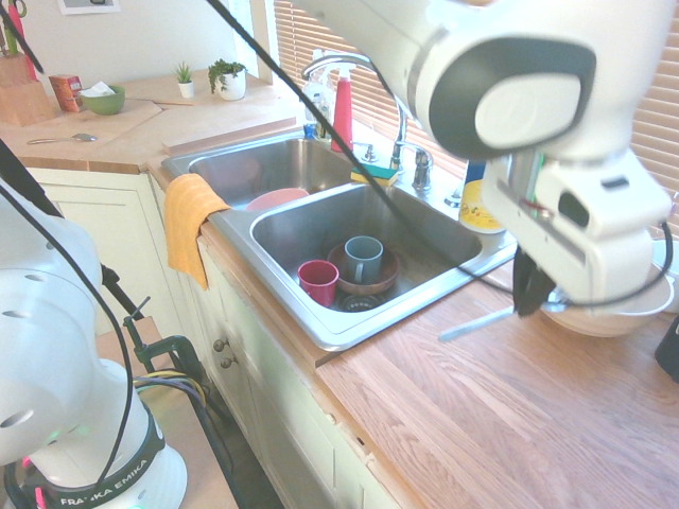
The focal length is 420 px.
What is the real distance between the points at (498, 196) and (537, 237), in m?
0.071
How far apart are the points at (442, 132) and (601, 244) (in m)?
0.152
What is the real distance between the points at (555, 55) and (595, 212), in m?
0.118
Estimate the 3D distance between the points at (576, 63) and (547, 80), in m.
0.020
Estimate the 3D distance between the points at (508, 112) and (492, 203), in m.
0.212
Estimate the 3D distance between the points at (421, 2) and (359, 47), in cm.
5.9
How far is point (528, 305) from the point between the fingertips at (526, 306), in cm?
2.5
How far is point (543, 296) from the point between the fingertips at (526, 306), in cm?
3.5
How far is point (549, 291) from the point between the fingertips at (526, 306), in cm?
4.3
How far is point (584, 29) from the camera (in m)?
0.264
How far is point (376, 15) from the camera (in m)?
0.335
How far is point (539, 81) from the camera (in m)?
0.261
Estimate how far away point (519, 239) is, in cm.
45.1
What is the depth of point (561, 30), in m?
0.263
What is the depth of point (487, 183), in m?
0.472
